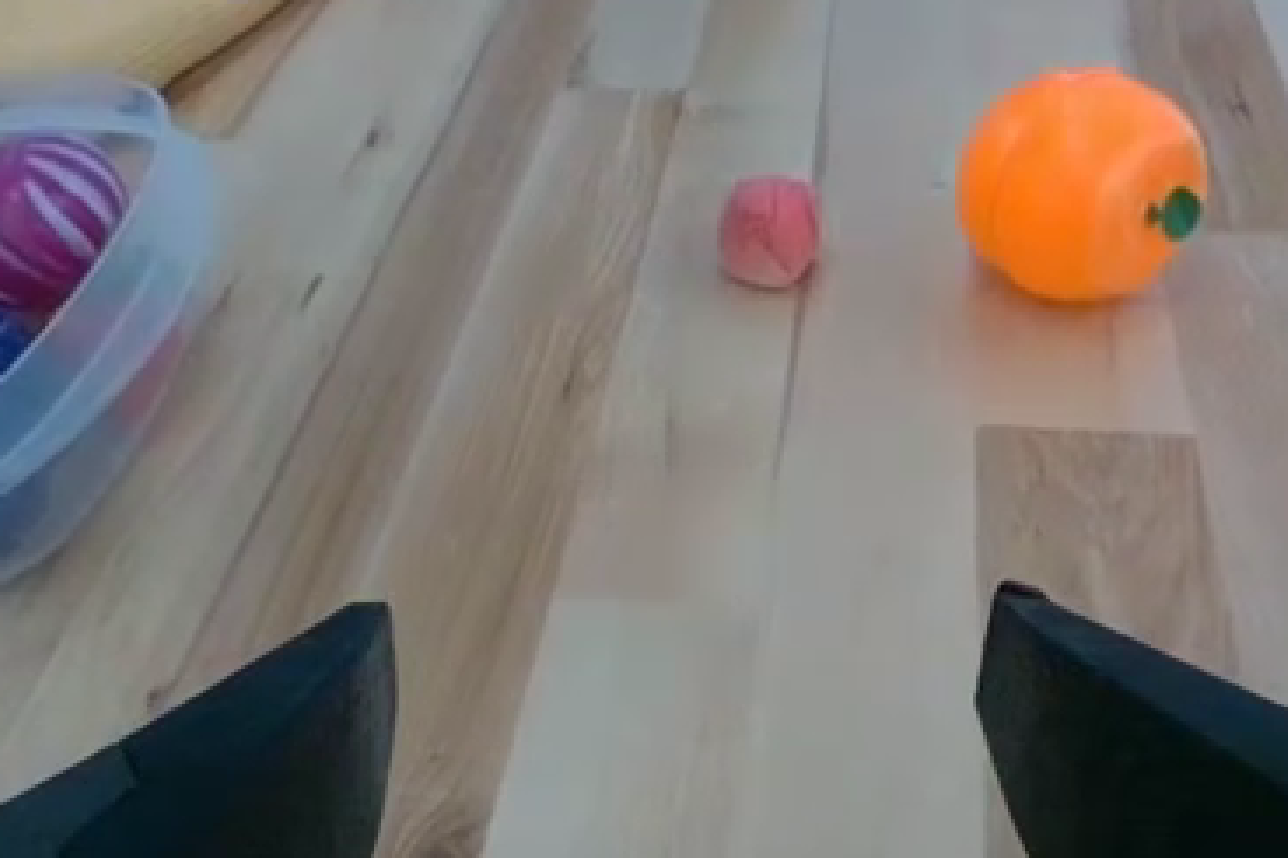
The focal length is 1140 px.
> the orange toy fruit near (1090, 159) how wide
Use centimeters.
5.4 cm
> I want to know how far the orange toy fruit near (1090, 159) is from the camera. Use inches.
10.2 in
